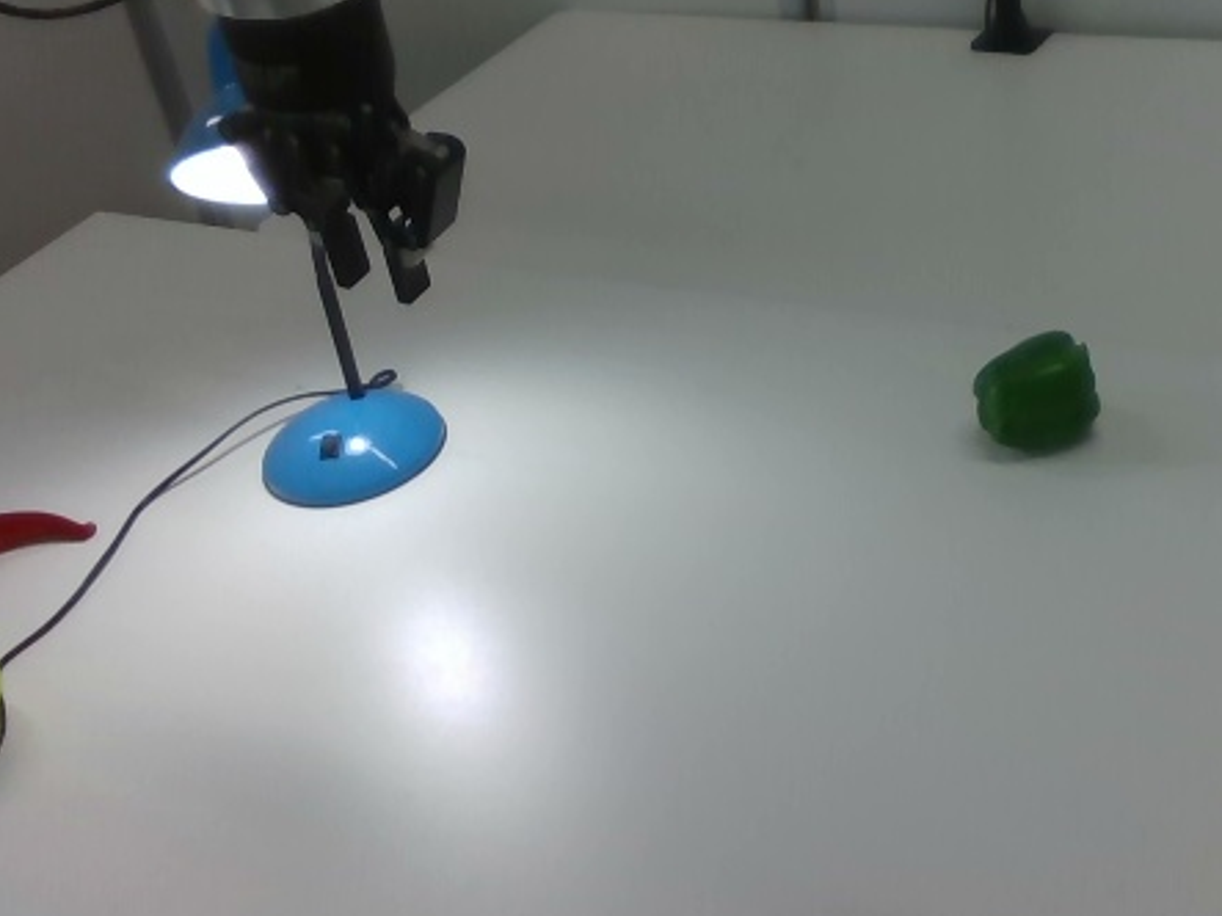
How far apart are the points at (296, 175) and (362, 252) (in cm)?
7.0
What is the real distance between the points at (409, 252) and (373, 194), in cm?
4.0
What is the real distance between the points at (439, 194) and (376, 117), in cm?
4.9
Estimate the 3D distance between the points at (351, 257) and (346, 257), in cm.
0.5
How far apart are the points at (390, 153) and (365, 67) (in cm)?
4.6
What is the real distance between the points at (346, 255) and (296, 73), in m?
0.140
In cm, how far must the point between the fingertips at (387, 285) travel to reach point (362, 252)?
2.4
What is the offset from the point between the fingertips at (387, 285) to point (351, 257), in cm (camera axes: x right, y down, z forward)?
-1.8, -1.5, -0.4
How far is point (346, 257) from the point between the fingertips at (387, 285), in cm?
2.6
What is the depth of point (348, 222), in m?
0.897
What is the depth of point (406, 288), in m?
0.886
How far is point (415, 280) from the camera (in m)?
0.884
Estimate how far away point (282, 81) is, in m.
0.785
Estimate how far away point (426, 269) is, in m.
0.886
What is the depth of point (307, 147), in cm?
84.0
